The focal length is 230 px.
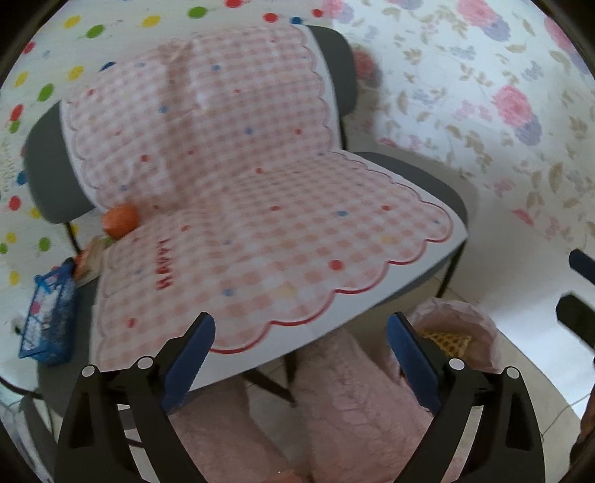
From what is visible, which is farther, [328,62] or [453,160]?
[453,160]

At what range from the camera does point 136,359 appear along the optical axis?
186 millimetres

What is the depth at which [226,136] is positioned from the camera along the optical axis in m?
0.41

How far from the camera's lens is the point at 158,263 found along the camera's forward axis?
0.937ft

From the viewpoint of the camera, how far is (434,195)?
0.35 m

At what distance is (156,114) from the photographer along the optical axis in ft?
0.98

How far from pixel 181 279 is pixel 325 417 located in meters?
0.26

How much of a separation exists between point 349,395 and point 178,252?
1.004ft

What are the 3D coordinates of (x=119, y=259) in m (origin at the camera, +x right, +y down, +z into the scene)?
(-0.316, 0.012, 0.315)

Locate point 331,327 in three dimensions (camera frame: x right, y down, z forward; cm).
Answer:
(3.5, 7.9, 23.1)

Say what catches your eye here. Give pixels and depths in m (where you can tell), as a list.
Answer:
- grey chair (439, 186): 0.371 m
- blue basket (48, 316)
- orange ball (121, 221): 0.347 m
- pink checked paper mat (260, 208): 0.352 m

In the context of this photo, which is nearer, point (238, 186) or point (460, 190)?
point (238, 186)

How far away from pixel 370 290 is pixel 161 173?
421 mm

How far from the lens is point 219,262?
268 mm

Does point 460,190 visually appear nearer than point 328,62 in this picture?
No

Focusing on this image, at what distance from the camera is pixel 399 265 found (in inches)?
10.30

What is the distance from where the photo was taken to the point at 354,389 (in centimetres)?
26.2

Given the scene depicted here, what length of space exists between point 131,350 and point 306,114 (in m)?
0.54
